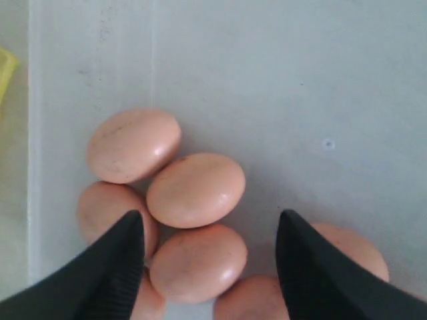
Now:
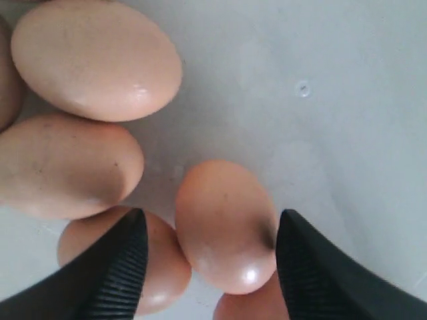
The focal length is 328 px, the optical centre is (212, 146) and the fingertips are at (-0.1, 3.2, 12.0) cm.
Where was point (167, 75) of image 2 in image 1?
[234, 178]
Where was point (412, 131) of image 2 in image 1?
out of view
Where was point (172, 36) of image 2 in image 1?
[227, 154]
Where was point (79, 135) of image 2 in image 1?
[201, 240]
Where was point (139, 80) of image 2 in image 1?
[220, 190]
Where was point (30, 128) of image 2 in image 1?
[171, 246]
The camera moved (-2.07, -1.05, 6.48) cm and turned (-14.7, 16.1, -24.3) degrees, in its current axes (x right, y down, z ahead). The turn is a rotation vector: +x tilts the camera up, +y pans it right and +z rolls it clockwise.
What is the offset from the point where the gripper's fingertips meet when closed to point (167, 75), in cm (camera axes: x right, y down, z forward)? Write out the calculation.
In image 1: (234, 178)
Lens distortion: small
Corrected for the turn = (234, 178) rotated by (14.7, -16.1, 24.3) degrees = (145, 82)
Disparity in x = 145 - 167 = -22 px
Pixels from centre = 145 - 212 = -67 px
Depth = (focal length * move right - pixels from centre * move ahead) / disparity = (328 * (-2.07) - (-67) * 6.48) / (-22) = (-678.96 - (-434.16)) / (-22) = -244.8 / (-22) = 11.1 cm
Right of the camera = (x - centre x) * depth / focal length = (167 - 212) * 11.1 / 328 = -1.5 cm
Down from the camera = (y - centre y) * depth / focal length = (75 - 146) * 11.1 / 328 = -2.4 cm
From the fingertips = (right, down, depth) - fingertips = (-1.5, -2.4, 11.1) - (-0.1, 3.2, 12.0) = (-1.4, -5.6, -0.9) cm
Between the fingers? no
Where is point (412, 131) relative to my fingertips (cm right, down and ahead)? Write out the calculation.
In image 1: out of view, so can't triangulate
Depth by eye ~ 15.4 cm
Right of the camera = (x - centre x) * depth / focal length = (412 - 212) * 15.4 / 328 = 9.4 cm
Down from the camera = (y - centre y) * depth / focal length = (131 - 146) * 15.4 / 328 = -0.7 cm
From the fingertips = (right, down, depth) - fingertips = (9.4, -0.7, 15.4) - (-0.1, 3.2, 12.0) = (9.5, -3.9, 3.4) cm
Between the fingers? no
